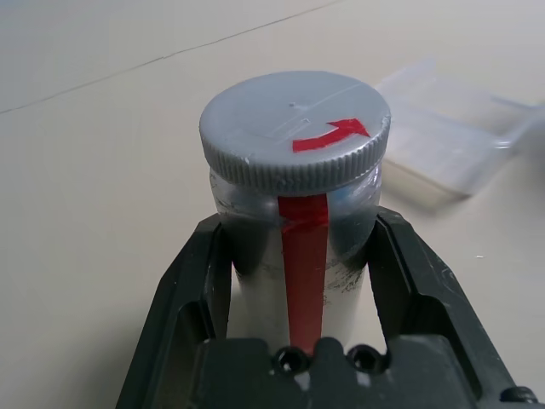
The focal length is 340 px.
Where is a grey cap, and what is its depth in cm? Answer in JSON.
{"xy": [292, 132], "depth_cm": 7.9}
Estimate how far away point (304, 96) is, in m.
0.090
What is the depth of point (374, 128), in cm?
7.8
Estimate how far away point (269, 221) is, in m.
0.083
